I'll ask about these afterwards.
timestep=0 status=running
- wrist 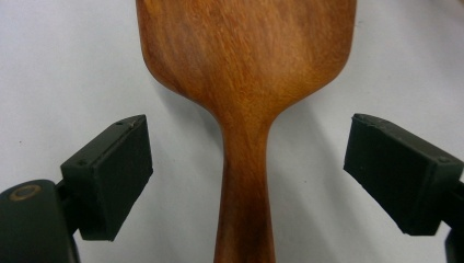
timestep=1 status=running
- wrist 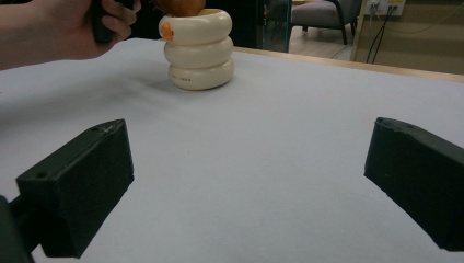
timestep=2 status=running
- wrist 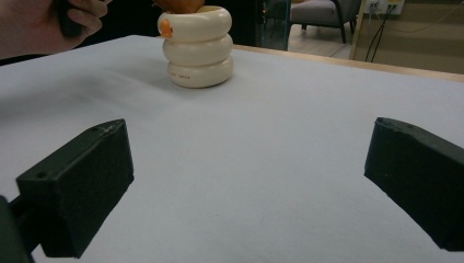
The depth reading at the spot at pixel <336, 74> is 369 millimeters.
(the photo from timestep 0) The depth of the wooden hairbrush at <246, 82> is 85 millimeters.
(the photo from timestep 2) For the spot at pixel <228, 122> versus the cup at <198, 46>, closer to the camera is the spot at pixel <228, 122>.
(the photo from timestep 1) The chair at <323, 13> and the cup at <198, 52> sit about 3323 millimeters from each other.
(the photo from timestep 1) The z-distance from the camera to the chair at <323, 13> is 3061 millimeters.
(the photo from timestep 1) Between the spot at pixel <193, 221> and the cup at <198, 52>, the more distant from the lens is the cup at <198, 52>.
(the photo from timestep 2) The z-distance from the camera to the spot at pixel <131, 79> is 398 millimeters.
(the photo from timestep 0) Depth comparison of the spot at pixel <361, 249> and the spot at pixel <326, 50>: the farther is the spot at pixel <361, 249>.
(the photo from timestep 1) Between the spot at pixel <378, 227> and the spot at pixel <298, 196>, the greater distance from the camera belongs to the spot at pixel <298, 196>.
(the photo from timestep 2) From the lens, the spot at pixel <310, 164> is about 205 millimeters away.
